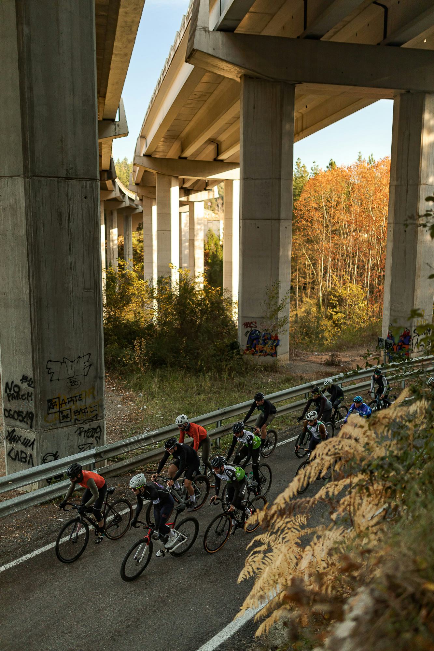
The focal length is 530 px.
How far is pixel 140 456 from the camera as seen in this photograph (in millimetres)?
10375

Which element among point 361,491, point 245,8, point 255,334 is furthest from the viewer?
point 255,334

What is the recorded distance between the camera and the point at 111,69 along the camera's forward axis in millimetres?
21406

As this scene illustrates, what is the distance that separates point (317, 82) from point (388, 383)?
11254mm

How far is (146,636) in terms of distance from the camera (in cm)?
598

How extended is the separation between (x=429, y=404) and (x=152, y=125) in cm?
3222

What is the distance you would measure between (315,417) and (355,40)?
54.0 ft

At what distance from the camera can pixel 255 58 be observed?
1886 cm

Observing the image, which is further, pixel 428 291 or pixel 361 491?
pixel 428 291

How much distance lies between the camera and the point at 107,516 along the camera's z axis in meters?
8.20

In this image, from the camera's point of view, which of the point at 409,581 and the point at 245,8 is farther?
the point at 245,8

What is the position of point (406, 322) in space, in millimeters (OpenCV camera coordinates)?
(7354, -120, 20719)

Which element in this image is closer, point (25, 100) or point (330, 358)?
point (25, 100)

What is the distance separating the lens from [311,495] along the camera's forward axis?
9477mm

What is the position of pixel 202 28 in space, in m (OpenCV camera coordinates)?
(-0.52, -10.24, 18.41)

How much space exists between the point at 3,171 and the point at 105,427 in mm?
5163

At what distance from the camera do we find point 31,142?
29.9ft

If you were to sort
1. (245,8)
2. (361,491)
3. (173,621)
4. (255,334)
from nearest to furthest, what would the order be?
(361,491) < (173,621) < (245,8) < (255,334)

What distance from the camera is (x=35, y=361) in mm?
9562

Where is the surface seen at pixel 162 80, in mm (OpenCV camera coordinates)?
(-2731, -12321, 26812)

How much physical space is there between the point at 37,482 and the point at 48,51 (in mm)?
7498

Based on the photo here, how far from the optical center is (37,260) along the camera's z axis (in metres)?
9.37

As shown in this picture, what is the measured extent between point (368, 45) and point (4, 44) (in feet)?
48.3
